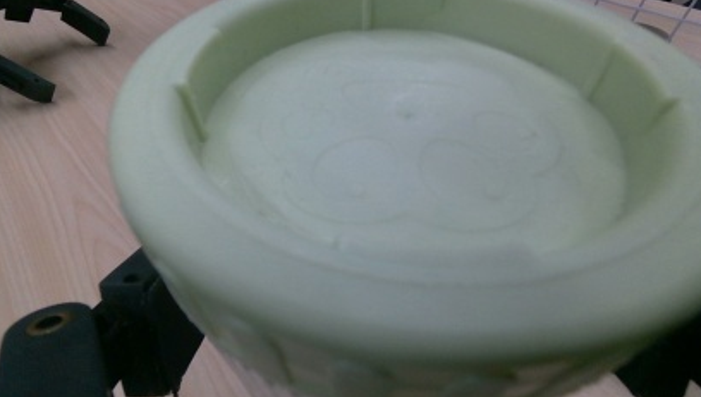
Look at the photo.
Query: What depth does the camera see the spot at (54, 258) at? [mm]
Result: about 211 mm
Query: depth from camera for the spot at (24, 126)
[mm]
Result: about 292 mm
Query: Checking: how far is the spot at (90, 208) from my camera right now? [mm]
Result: about 234 mm
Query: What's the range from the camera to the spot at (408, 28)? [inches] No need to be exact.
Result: about 5 in
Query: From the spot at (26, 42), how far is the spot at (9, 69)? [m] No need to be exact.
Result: about 0.14 m
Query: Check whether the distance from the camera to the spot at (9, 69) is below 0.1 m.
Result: no
